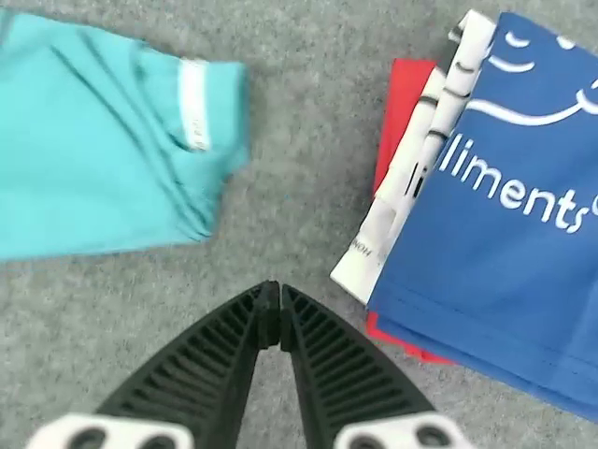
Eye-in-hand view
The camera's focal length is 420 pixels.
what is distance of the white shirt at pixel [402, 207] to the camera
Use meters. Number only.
0.223
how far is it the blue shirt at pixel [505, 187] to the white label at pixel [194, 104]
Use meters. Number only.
0.159
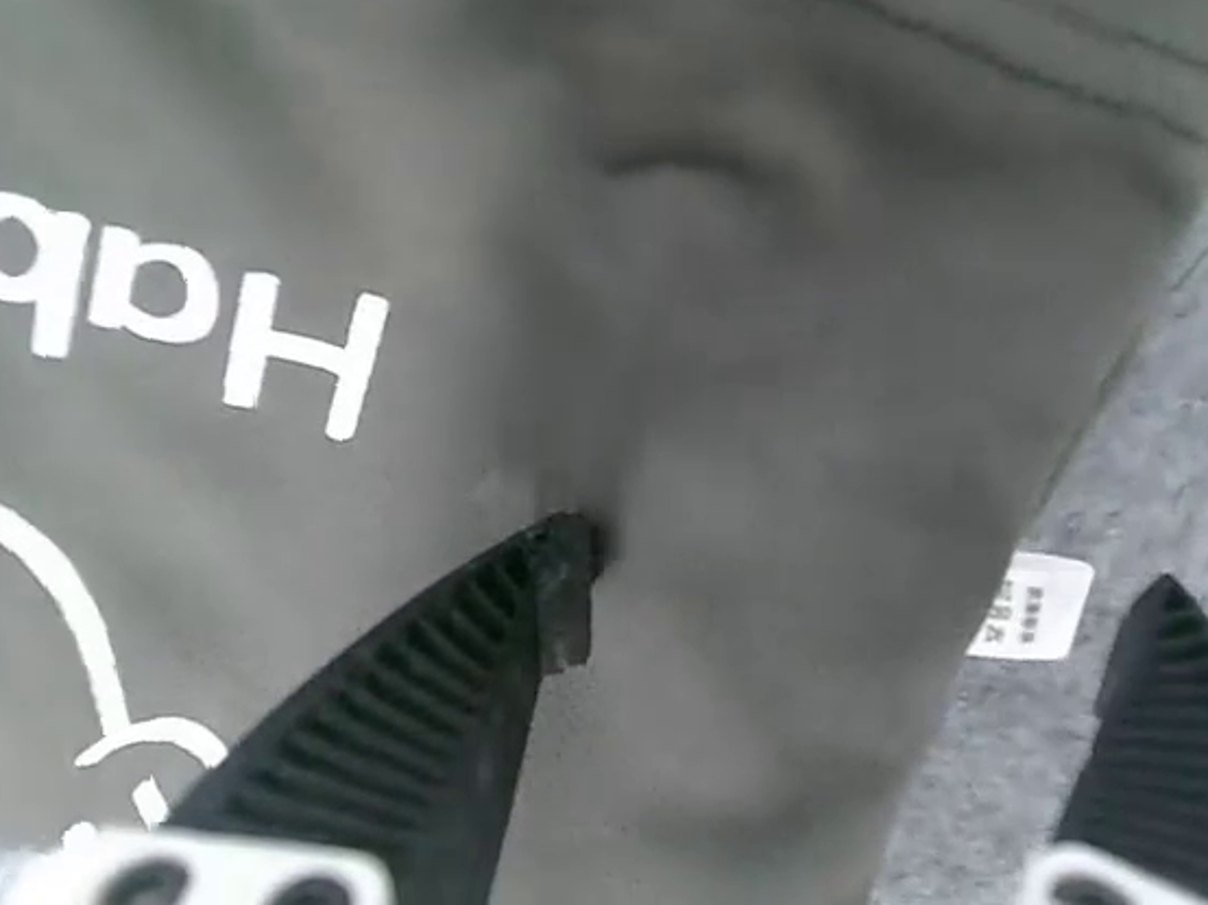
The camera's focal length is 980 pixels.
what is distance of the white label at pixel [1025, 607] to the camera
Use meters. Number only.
0.149
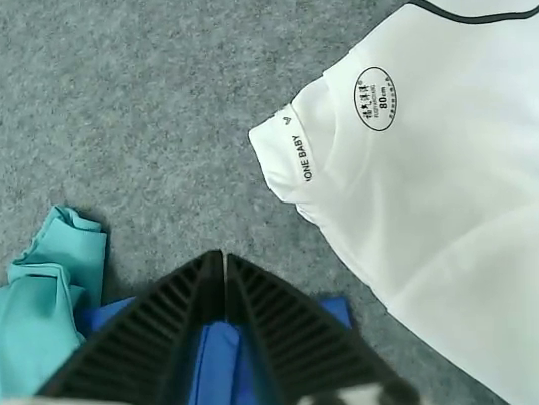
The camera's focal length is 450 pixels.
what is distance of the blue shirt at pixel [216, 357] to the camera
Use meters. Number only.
0.230
